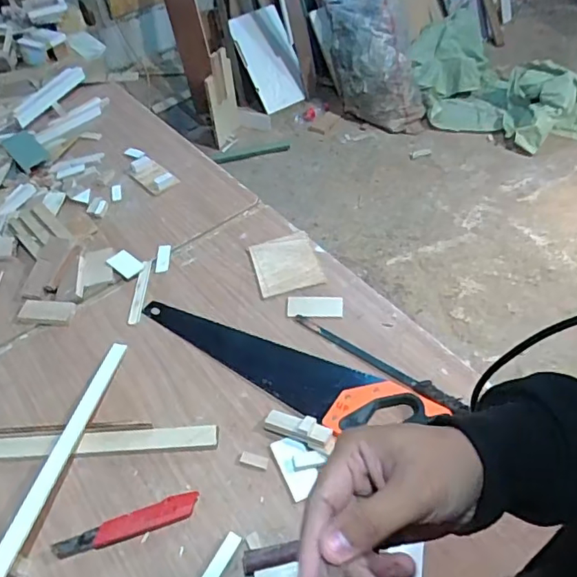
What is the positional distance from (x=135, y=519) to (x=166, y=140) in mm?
935

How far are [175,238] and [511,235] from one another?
143.6 centimetres

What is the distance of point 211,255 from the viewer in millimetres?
1030

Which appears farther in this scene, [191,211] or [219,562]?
[191,211]

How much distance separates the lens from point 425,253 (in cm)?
200.1

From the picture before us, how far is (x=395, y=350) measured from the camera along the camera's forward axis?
849 mm

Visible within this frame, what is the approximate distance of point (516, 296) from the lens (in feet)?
5.925

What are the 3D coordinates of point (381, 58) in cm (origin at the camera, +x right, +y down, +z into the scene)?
(44.1, -109.8, 249.7)

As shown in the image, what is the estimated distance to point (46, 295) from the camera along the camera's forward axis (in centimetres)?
98.7

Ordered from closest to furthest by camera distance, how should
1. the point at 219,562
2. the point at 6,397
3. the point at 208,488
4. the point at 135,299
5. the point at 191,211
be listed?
the point at 219,562 → the point at 208,488 → the point at 6,397 → the point at 135,299 → the point at 191,211

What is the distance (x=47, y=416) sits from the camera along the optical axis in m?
0.809

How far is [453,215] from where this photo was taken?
2.091 m

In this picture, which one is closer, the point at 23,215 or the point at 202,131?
the point at 23,215

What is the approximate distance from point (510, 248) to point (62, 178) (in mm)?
1539

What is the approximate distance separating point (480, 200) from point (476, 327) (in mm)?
616

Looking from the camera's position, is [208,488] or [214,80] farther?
[214,80]

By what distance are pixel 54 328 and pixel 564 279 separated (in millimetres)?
1640

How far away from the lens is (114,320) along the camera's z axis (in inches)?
37.14

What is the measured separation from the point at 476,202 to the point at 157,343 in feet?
5.340

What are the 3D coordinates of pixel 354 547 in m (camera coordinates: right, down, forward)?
(0.034, 0.132, 0.279)

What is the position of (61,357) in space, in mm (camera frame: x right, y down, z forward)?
(-381, 114, 898)

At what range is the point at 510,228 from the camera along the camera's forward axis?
2.050 metres

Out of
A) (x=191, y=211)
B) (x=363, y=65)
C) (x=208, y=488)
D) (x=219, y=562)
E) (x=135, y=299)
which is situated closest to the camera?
(x=219, y=562)
